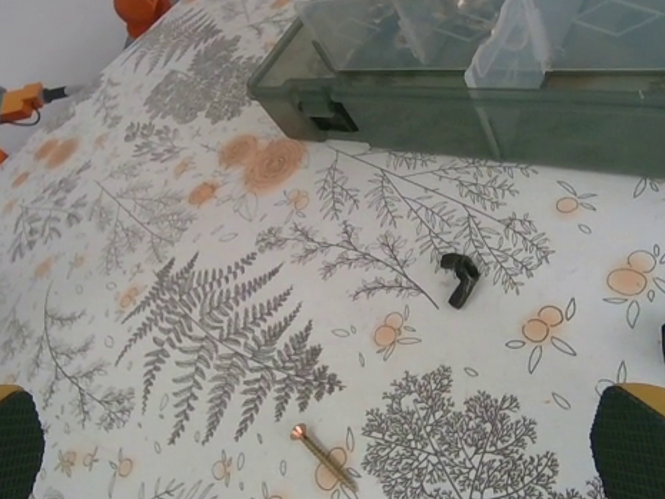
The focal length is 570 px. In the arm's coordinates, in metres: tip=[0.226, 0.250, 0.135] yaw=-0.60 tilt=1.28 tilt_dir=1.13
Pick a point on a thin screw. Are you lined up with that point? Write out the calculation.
Thin screw: at (299, 433)
Spot straight below the gripper: below the picture
Error right in the picture ≈ -0.071 m
Error up in the picture ≈ 0.054 m
Picture right, in the arm's axes = (cos(yaw), sin(yaw)) = (cos(-0.60), sin(-0.60)) = (0.825, -0.565)
Picture up, in the arm's axes = (-sin(yaw), cos(yaw)) = (0.565, 0.825)
Move = error right × picture right + error up × picture up = -0.071 × (0.825, -0.565) + 0.054 × (0.565, 0.825) = (-0.028, 0.085) m
Target = tip + move = (0.226, 0.250) + (-0.028, 0.085) = (0.198, 0.335) m
Length of the move = √((-0.028)² + 0.085²) = 0.089 m
Lined up (within 0.02 m)? 0.089 ≥ 0.02, so no
